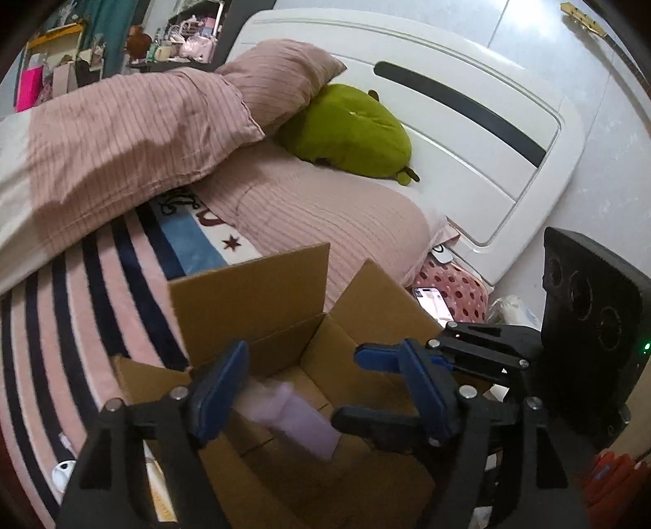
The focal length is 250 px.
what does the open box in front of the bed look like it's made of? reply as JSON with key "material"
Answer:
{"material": "cardboard"}
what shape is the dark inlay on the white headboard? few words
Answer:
long, slightly curved strip
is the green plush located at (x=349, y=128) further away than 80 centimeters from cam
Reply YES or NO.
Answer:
NO
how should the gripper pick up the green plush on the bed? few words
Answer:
gently, around its soft body
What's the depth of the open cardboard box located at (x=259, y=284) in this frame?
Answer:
around 17.2 centimeters
